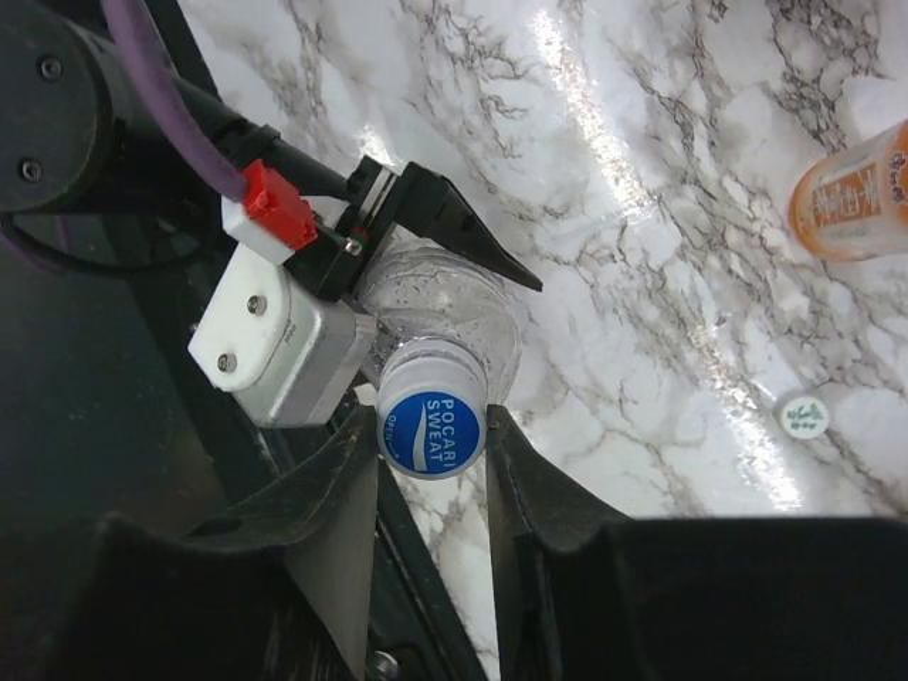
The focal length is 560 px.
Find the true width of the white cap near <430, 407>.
Best guess: 2.7 centimeters.
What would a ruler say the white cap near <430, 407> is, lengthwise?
About 3.8 centimeters.
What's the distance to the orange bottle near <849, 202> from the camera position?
The camera is 26.3 centimeters from the orange bottle near <849, 202>.
